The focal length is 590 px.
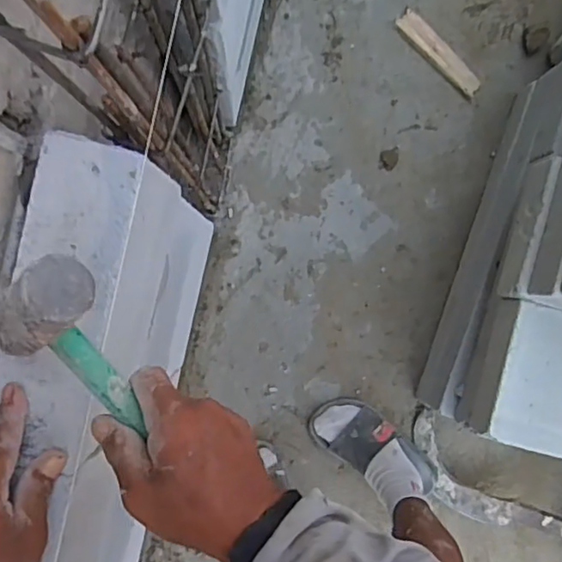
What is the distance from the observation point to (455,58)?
3.617ft

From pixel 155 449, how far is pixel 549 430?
0.642m

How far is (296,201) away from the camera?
3.583ft

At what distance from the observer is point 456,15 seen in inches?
43.26

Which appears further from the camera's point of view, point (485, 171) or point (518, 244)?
point (485, 171)

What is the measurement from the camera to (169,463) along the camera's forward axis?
33.1cm

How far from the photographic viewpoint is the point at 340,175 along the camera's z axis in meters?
1.092

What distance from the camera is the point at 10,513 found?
1.333 ft

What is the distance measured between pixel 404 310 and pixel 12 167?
77.0 cm

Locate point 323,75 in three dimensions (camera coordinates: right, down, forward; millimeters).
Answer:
(82, -376, 1095)

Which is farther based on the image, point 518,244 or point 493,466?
point 493,466

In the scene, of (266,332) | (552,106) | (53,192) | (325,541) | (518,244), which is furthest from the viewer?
(266,332)

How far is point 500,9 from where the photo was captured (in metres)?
1.106

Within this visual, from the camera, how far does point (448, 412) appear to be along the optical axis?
0.939 meters

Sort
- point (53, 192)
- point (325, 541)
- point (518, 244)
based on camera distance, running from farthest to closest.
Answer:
1. point (518, 244)
2. point (53, 192)
3. point (325, 541)

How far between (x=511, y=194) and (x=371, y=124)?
296 millimetres

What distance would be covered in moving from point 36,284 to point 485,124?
995 mm

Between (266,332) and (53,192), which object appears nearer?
(53,192)

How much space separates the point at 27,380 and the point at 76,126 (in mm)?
247

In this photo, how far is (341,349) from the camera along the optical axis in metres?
1.088

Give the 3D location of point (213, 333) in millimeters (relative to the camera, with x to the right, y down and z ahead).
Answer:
(-120, 98, 1077)

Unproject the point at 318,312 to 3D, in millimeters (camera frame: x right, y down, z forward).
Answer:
(72, 60, 1086)

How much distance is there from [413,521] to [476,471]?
0.995 feet
